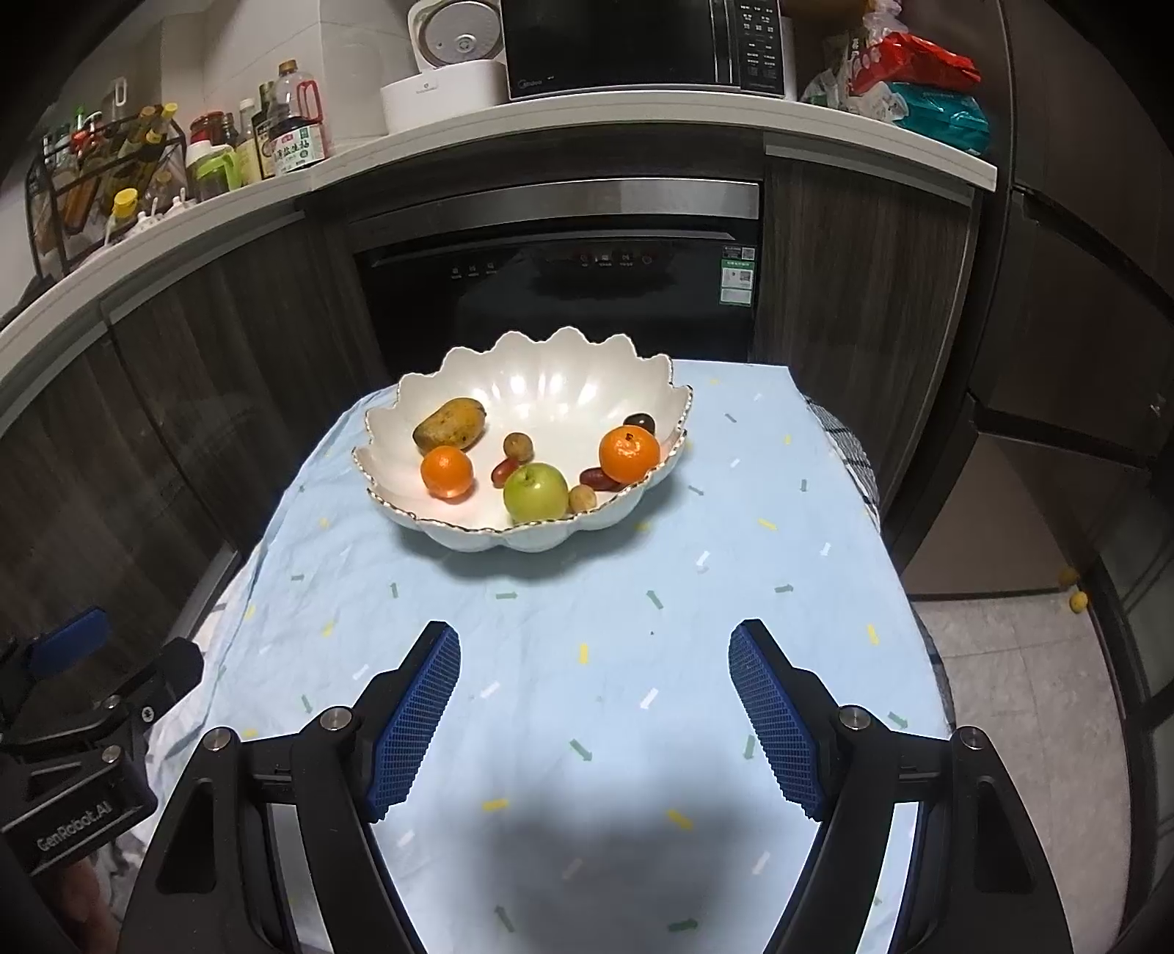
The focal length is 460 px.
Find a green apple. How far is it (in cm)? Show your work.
Position in the image: (536, 488)
Edge pixels: (503, 495), (567, 488)
Apparent span = sqrt((567 - 503)**2 + (495 - 488)**2) = 64 px
Actual span ~ 4.6 cm
Depth = focal length * actual span / apparent span = 460 * 4.6 / 64 = 33.1 cm
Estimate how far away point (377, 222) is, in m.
0.514
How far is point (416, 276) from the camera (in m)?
0.578
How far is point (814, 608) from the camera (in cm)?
27.3
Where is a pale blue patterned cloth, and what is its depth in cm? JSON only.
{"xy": [585, 862], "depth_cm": 17.8}
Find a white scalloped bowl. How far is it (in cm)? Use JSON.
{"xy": [564, 389], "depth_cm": 45.7}
